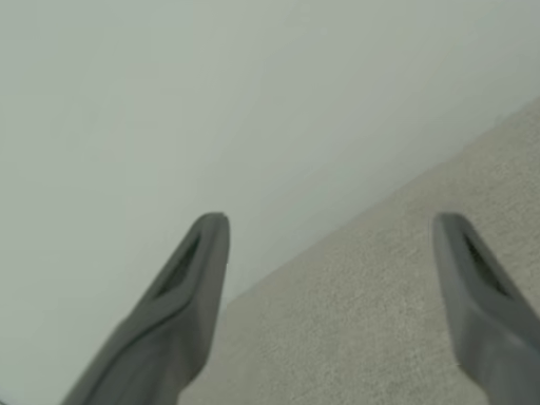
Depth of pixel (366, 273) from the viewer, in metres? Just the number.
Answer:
0.387
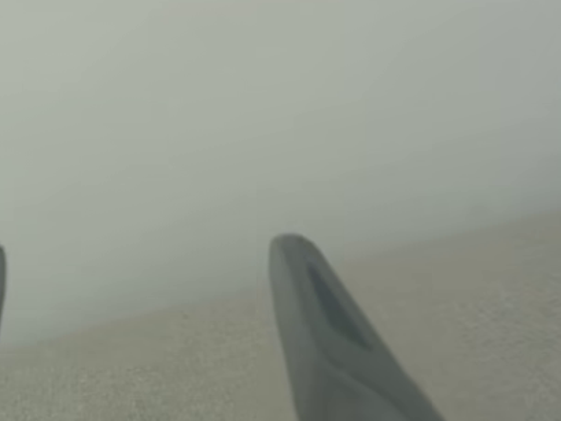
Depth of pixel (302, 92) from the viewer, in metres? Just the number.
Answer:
0.585
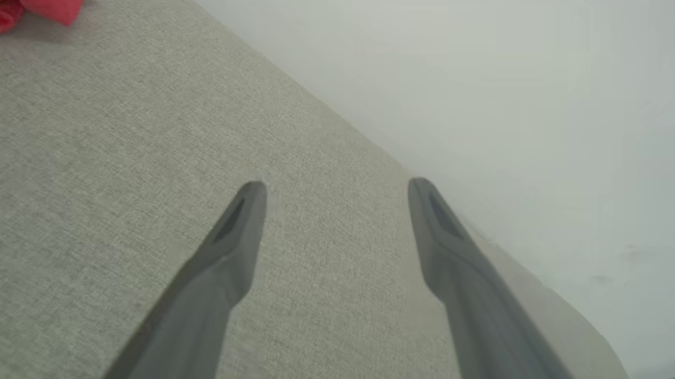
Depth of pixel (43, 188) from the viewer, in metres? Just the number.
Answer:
0.183
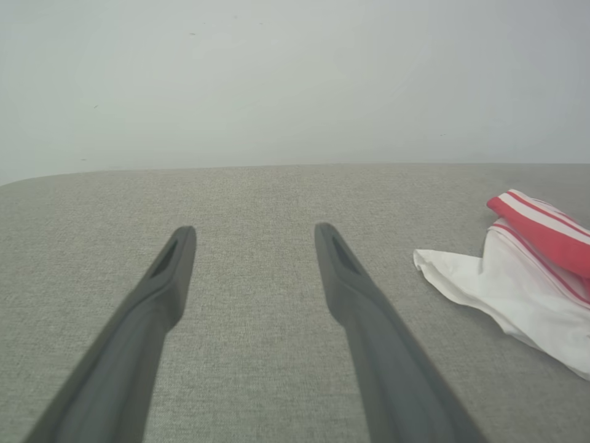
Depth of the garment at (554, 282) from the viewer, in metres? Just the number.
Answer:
0.240
